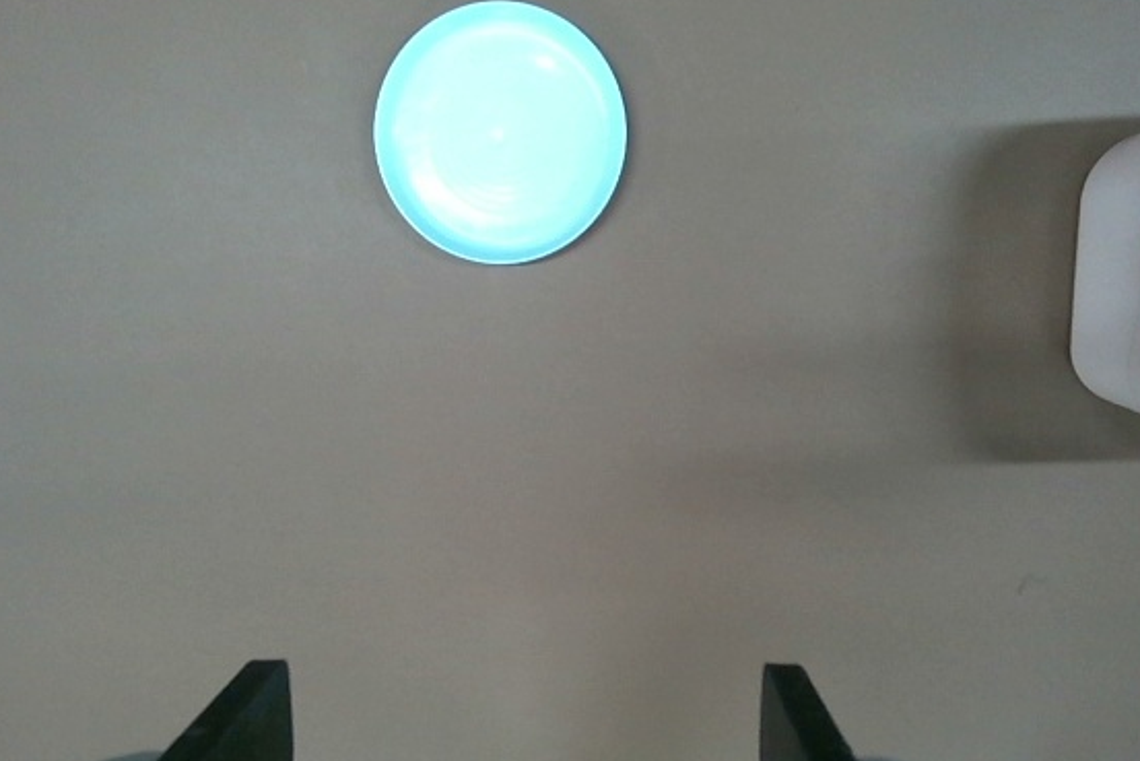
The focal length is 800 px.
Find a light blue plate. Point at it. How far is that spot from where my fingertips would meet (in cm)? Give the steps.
Where the fingertips would meet: at (525, 709), depth: about 16.4 cm
Light blue plate: at (501, 128), depth: about 59.4 cm
Forward = object depth - fingertip depth = 59.4 - 16.4 = 43.0 cm
Right of the fingertips: about -4.4 cm
Down from the fingertips: about -26.9 cm
Straight-line distance = sqrt(forward^2 + right^2 + down^2) = sqrt(43.0^2 + (-4.4)^2 + (-26.9)^2) = 50.9 cm
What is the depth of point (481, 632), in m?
0.673
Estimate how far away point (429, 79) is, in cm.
58.6
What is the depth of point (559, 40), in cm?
57.6
